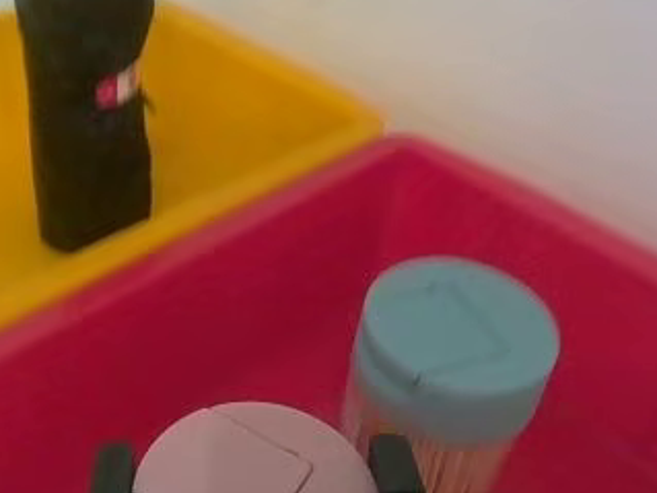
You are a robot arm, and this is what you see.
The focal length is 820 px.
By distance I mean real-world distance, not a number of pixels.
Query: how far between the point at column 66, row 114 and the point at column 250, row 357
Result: 4.4in
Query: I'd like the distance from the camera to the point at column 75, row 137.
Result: 11.7in
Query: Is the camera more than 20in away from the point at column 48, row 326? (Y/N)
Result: N
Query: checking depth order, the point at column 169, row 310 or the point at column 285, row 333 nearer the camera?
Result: The point at column 169, row 310
